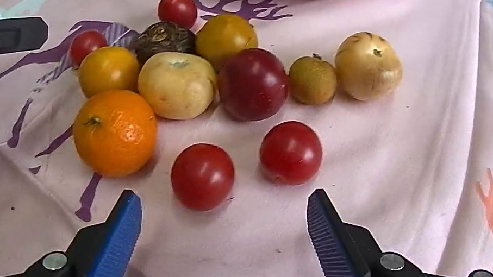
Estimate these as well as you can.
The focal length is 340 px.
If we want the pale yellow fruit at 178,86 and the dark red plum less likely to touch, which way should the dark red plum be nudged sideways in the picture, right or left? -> Right.
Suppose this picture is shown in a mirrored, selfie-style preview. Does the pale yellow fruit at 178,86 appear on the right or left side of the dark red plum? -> Right.
